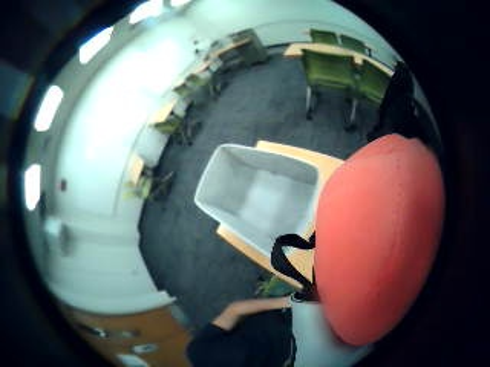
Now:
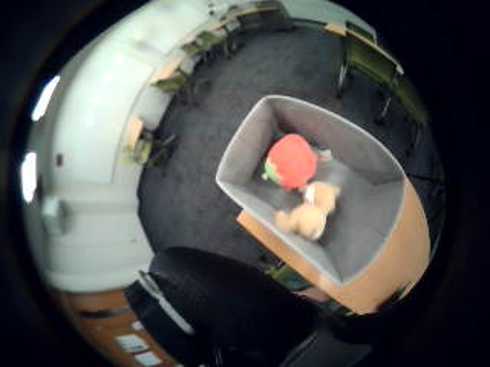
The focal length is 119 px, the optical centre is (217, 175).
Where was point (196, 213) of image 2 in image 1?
[195, 242]
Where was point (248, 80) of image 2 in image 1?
[232, 118]
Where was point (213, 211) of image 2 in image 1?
[211, 239]
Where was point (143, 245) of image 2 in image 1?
[144, 278]
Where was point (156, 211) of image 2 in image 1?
[157, 245]
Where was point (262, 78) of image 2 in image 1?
[243, 115]
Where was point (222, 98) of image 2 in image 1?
[212, 136]
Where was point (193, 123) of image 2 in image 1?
[188, 159]
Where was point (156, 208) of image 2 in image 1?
[157, 242]
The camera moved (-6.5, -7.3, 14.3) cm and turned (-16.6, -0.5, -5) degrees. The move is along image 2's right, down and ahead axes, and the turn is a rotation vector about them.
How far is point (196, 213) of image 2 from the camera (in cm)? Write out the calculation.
In image 1: (195, 242)
Lens distortion: too large to triangulate
Depth ≈ 152.9 cm
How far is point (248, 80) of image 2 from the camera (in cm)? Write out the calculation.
In image 1: (232, 118)
Lens distortion: too large to triangulate
Depth ≈ 125.4 cm
